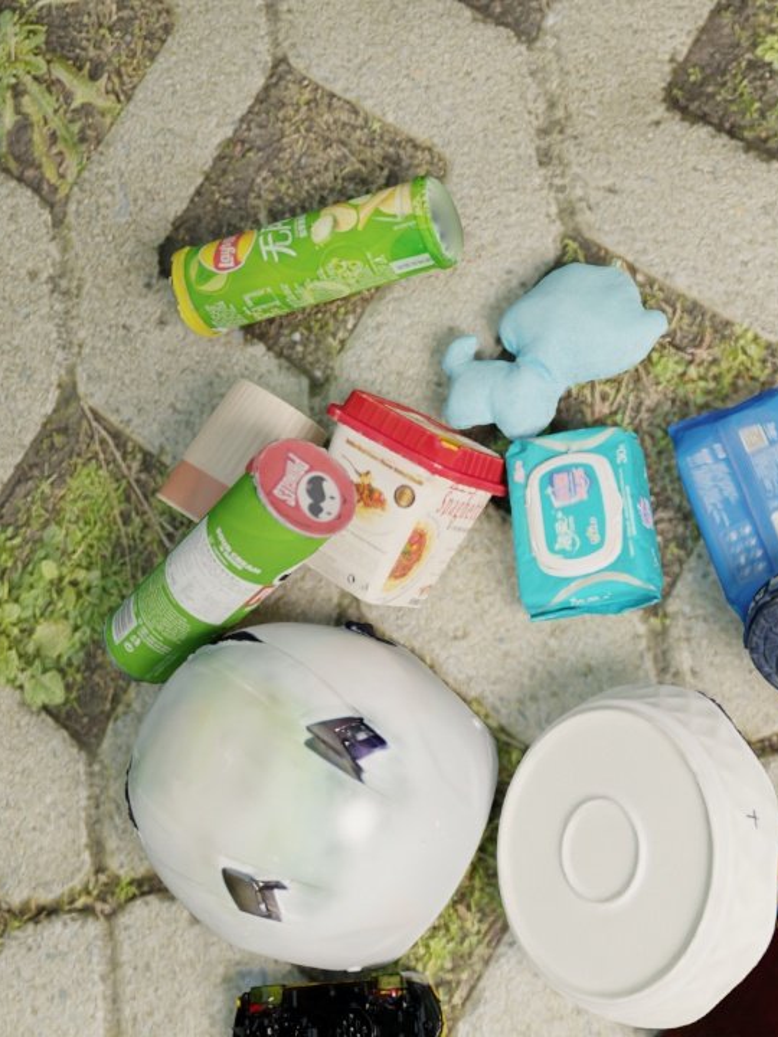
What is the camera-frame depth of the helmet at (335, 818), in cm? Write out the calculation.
Edge pixels: (125, 793), (495, 793)
Actual span across the view ≈ 24.1 cm
Span in the image = 495 - 125 = 370 px
Focal length ≈ 1320 px
Depth = focal length × actual span / span in the image = 1320 × 24.1 / 370 = 86.0 cm
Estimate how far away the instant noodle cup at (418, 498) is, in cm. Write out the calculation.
Edge pixels: (334, 403), (501, 495)
Actual span across the view ≈ 13.3 cm
Span in the image = √((501 - 334)² + (495 - 403)²) = 191 px
Depth = focal length × actual span / span in the image = 1320 × 13.3 / 191 = 91.9 cm
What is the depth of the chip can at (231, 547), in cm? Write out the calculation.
Edge pixels: (120, 669), (332, 457)
Actual span across the view ≈ 20.4 cm
Span in the image = √((332 - 120)² + (669 - 457)²) = 300 px
Depth = focal length × actual span / span in the image = 1320 × 20.4 / 300 = 89.8 cm
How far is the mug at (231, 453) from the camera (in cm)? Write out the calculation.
Edge pixels: (282, 399), (190, 520)
Actual span across the view ≈ 11.3 cm
Span in the image = √((282 - 190)² + (520 - 399)²) = 152 px
Depth = focal length × actual span / span in the image = 1320 × 11.3 / 152 = 98.1 cm
